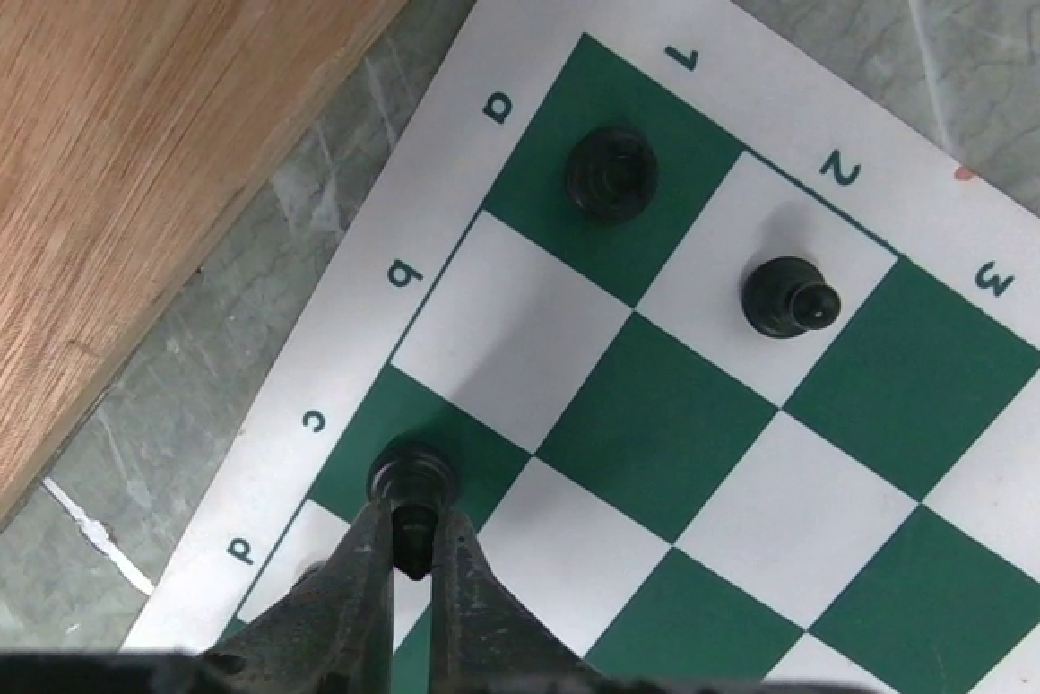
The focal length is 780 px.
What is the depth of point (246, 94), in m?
0.14
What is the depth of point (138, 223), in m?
0.15
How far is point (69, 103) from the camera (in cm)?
14.5
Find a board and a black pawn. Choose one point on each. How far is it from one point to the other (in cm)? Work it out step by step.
Board: at (886, 503), depth: about 16.3 cm
Black pawn: at (791, 303), depth: about 13.8 cm
Offset across the image: about 4.9 cm
Depth offset = 16.3 - 13.8 = 2.5 cm
Total distance = sqrt(offset across the image^2 + depth offset^2) = sqrt(4.9^2 + 2.5^2) = 5.5 cm
